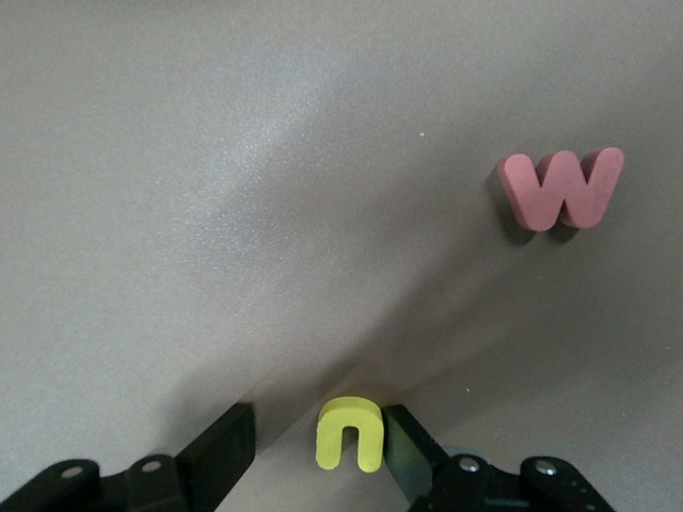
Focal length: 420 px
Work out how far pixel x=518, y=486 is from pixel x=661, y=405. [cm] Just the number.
8.1
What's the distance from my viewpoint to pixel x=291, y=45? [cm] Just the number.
12.8
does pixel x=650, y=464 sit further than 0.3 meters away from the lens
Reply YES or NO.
NO
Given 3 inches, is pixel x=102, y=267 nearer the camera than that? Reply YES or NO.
NO
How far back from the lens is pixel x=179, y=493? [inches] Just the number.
3.6
